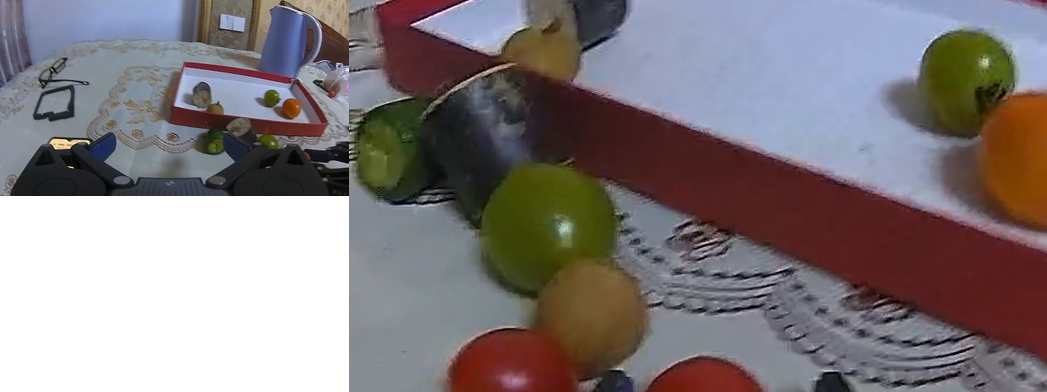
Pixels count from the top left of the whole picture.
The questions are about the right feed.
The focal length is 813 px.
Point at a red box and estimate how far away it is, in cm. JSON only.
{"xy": [840, 222], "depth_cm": 19.9}
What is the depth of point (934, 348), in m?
0.192
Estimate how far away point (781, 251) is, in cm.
22.2
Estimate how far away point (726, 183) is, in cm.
21.6
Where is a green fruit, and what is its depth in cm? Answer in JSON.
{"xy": [966, 82], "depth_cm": 25.7}
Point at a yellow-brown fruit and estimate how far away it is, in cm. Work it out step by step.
Position in the image: (591, 315)
Opposite edges: (554, 275), (633, 353)
Apparent span = √((633 − 554)² + (353 − 275)²) = 111 px
Real span ≈ 2.5 cm
Distance from the camera = focal length × real span ÷ apparent span = 813 × 2.5 ÷ 111 = 18.3 cm
